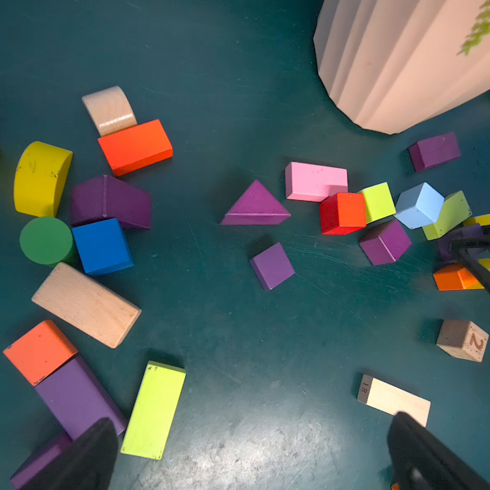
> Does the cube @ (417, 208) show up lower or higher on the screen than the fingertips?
higher
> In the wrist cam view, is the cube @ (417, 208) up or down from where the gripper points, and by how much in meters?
up by 0.014 meters
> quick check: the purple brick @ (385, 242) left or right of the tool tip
right
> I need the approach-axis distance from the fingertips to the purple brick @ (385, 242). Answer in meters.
approximately 0.175 meters
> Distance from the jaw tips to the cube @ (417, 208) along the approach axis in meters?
approximately 0.201 meters
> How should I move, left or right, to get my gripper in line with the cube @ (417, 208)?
right
